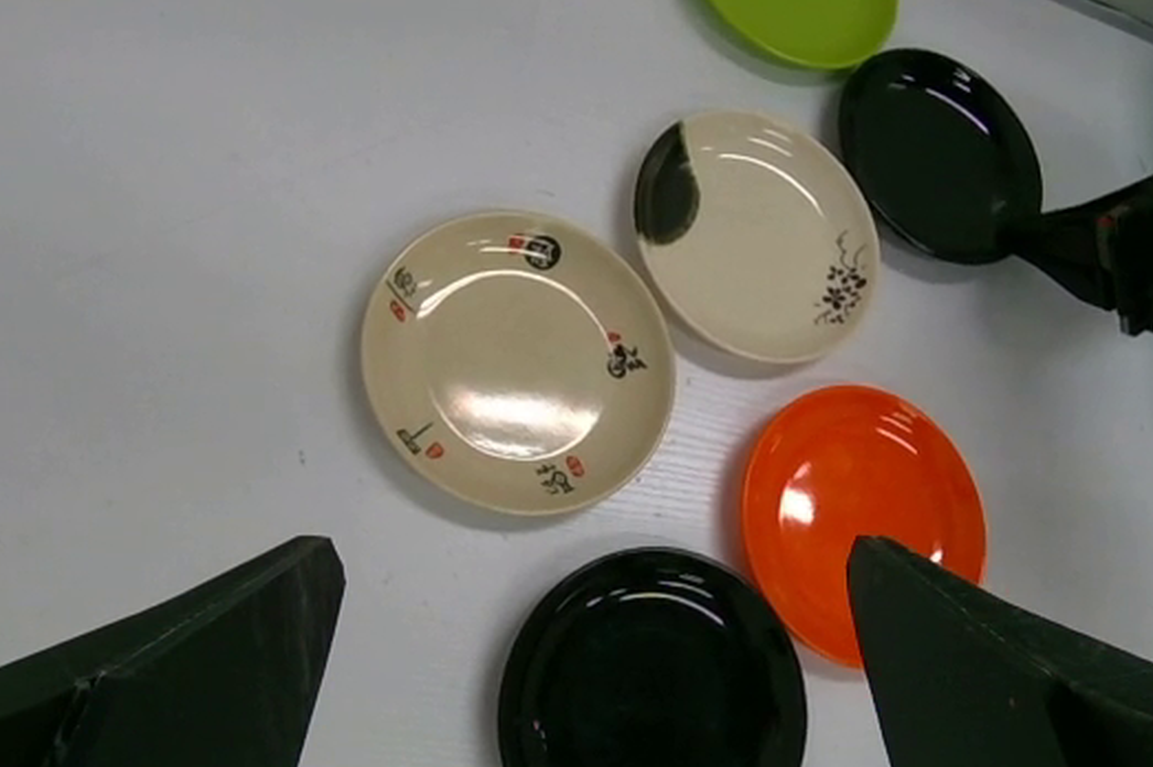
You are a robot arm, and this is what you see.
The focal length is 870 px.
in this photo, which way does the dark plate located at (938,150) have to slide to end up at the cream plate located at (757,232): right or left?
left
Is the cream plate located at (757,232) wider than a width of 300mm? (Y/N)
N
